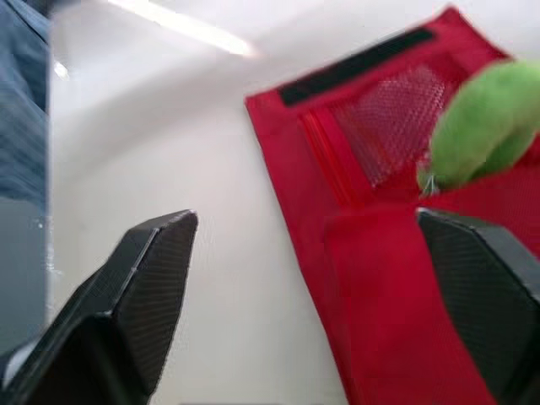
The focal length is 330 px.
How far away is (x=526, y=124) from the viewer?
15.2 cm

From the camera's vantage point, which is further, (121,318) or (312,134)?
(312,134)

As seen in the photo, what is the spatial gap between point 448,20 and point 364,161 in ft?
0.506

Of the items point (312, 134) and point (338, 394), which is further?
point (312, 134)

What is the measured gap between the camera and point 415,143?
0.210 metres

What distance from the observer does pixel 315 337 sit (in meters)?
0.166

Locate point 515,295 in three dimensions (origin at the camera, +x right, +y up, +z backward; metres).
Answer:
(0.045, -0.017, -0.061)

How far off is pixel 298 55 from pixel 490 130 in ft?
0.640

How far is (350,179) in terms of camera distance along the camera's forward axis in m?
0.209

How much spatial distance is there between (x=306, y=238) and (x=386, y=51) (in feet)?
0.580

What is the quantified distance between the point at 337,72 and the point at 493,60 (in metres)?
0.109

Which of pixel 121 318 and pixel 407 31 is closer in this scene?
pixel 121 318

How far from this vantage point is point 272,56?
0.305 m

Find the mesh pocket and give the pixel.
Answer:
(388, 117)

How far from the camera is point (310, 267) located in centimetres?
18.3

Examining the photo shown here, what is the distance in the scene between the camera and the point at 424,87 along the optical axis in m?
0.231

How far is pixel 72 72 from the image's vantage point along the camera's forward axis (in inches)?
15.28

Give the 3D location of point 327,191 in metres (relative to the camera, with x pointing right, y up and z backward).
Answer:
(0.035, 0.007, -0.206)
